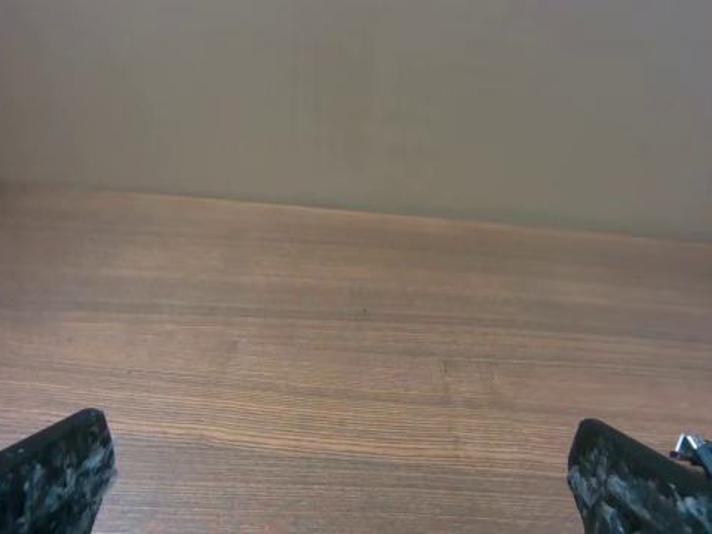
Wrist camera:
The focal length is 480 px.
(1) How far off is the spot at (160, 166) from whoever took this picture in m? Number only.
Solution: 0.61
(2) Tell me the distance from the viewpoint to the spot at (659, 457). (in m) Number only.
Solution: 0.08
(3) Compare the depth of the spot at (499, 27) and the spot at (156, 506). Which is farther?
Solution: spot at (499, 27)
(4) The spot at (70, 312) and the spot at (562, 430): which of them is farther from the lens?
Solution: spot at (70, 312)
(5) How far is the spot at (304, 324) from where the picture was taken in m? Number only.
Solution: 0.40
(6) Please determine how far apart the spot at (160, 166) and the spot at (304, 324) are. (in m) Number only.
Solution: 0.34
